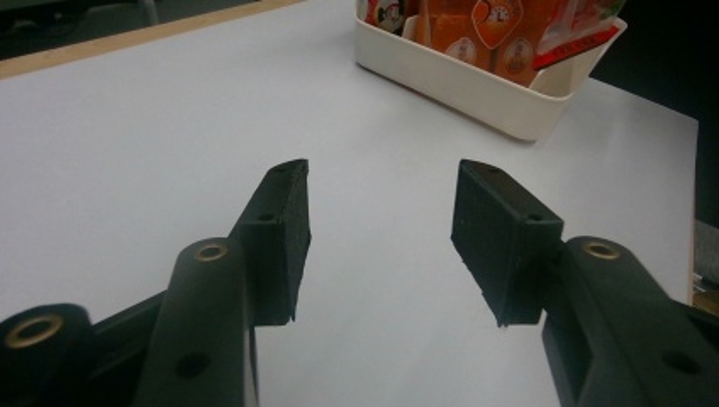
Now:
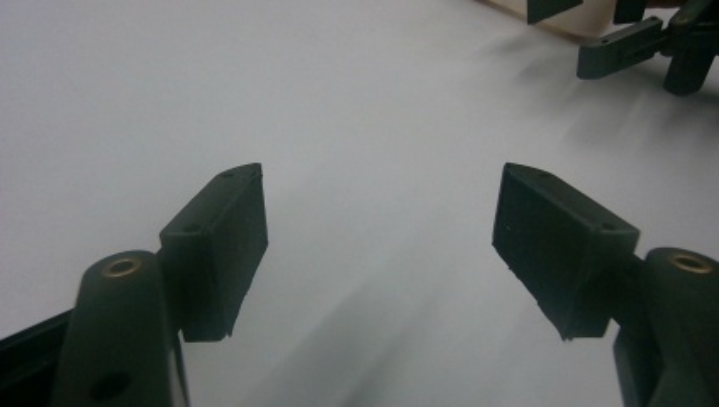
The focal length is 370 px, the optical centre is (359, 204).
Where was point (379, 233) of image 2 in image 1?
out of view
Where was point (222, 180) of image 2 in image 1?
on the gripper
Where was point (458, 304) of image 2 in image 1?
out of view
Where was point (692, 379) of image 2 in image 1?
on the gripper
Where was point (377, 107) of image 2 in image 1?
[322, 262]
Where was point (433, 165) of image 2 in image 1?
[378, 337]
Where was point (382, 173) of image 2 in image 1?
[325, 358]
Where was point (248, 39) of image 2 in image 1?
[189, 180]
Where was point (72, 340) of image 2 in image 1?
on the gripper
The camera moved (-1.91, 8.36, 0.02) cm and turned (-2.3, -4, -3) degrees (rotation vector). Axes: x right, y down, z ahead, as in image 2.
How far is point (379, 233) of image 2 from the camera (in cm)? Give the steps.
Match in image 1: out of view, so can't triangulate
Estimated depth ≈ 16.1 cm
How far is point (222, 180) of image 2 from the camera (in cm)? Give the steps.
Match in image 1: it moves with the camera, so can't triangulate
Estimated depth ≈ 9.6 cm
